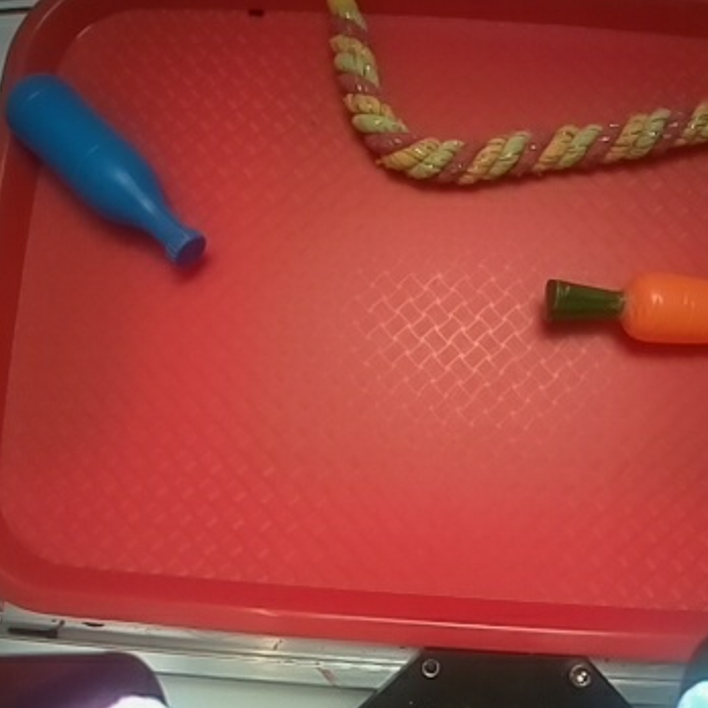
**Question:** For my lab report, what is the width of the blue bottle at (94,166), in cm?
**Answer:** That'd be about 3.3cm.

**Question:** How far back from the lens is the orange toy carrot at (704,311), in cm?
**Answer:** Approximately 28.5cm.

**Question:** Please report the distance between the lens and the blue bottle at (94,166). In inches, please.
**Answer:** Roughly 11.1in.

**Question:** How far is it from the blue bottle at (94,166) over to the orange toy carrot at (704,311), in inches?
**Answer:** Looks like 10.6in.

